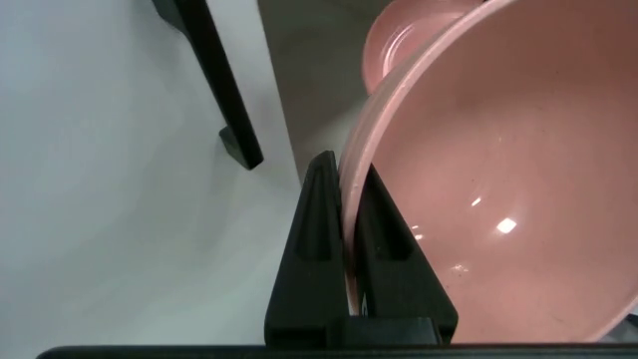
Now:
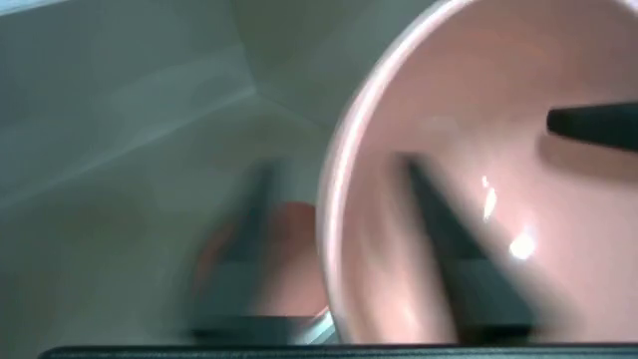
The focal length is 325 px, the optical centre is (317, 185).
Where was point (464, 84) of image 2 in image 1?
out of view
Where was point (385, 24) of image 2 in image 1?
out of view
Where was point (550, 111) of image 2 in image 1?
out of view
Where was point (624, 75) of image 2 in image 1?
out of view
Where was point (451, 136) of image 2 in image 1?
out of view
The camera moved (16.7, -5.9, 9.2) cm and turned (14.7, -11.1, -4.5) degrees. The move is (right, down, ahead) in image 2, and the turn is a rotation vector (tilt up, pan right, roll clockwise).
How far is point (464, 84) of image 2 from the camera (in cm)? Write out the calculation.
Same point in image 1: out of view, so can't triangulate
Depth by eye ≈ 15.0 cm
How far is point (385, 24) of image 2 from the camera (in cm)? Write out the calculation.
Same point in image 1: out of view, so can't triangulate
Depth by eye ≈ 34.3 cm
